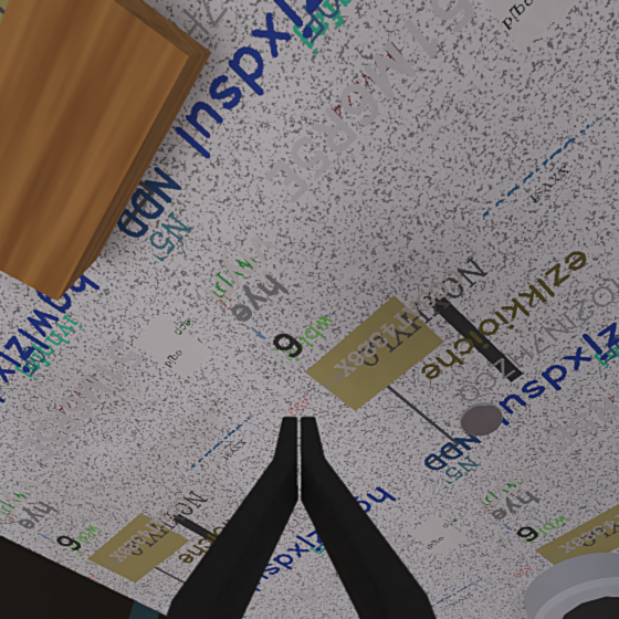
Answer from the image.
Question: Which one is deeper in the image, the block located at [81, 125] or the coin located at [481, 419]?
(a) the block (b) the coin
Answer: b

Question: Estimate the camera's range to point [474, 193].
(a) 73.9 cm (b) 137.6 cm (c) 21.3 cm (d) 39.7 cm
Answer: c

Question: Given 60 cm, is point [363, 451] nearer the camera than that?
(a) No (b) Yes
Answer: b

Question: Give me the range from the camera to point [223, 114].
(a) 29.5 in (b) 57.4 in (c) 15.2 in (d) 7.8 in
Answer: d

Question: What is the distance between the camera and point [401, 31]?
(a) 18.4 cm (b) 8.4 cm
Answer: a

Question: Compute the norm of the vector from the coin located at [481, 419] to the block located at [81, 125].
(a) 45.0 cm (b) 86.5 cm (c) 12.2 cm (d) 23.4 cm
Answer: d

